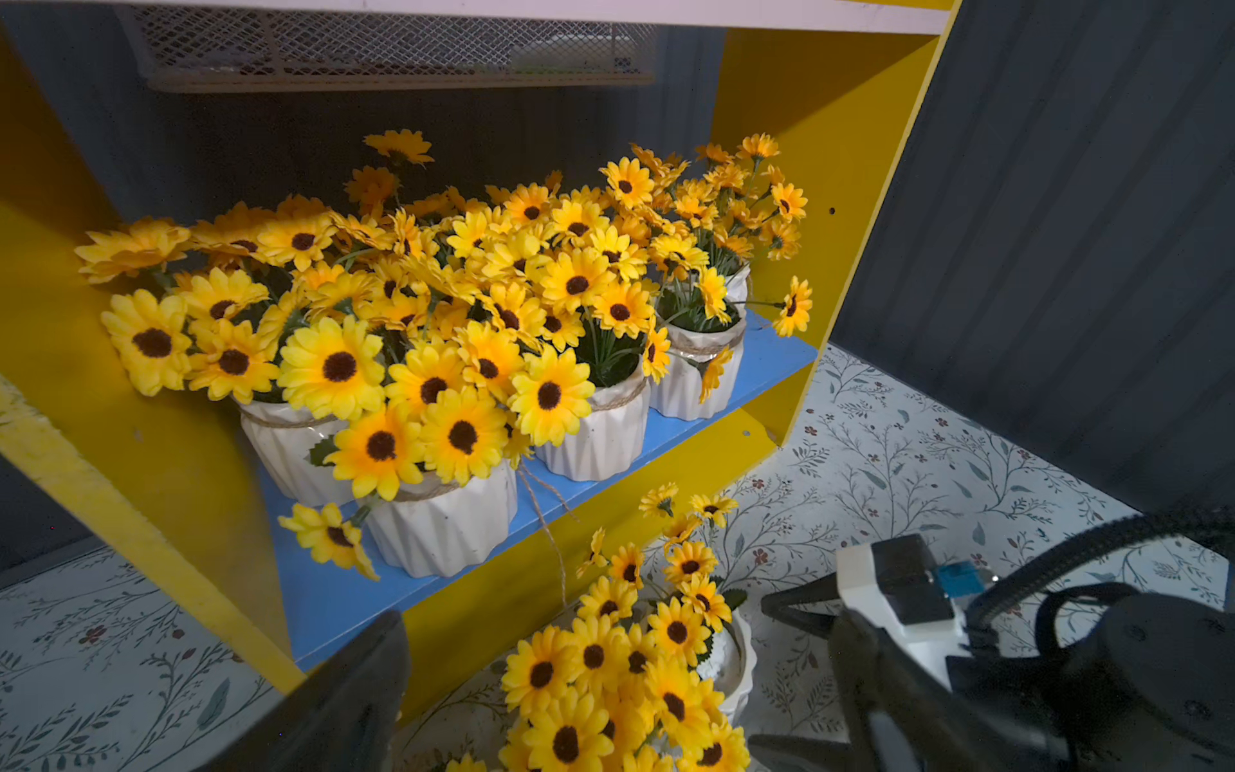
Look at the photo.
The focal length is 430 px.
<question>If the sunflower at column 332, row 374 marks the destination, how far should the white ribbed pot at column 439, row 529 travel left/right, up/down and forward/back as the camera sees it?</question>
<answer>left: 0.012 m, then up: 0.077 m, then back: 0.070 m</answer>
<question>Would a 0.022 m gap between the fingers be too small for the sunflower at column 332, row 374? (Y/N)</question>
<answer>Y</answer>
